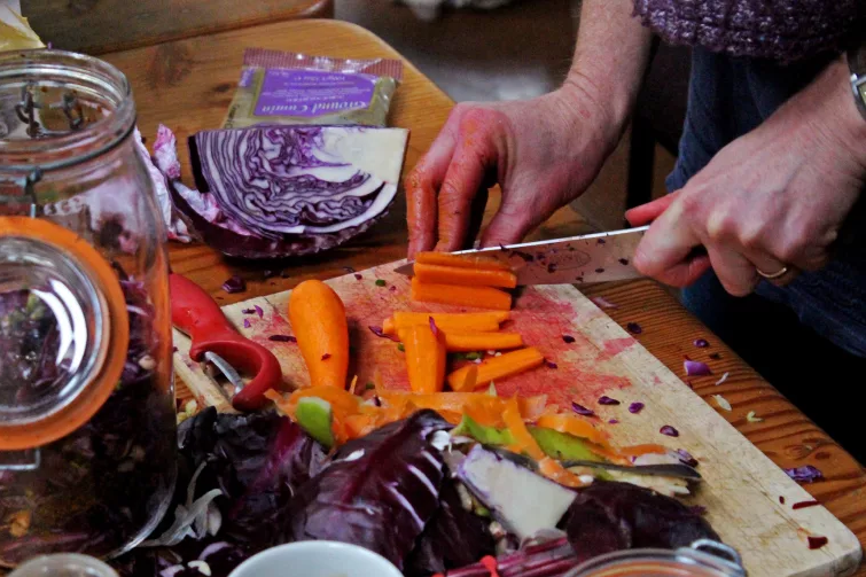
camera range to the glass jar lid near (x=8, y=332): 68.2 centimetres
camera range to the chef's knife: 94.7 centimetres
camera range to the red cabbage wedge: 101.6 centimetres
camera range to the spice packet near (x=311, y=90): 115.4 centimetres
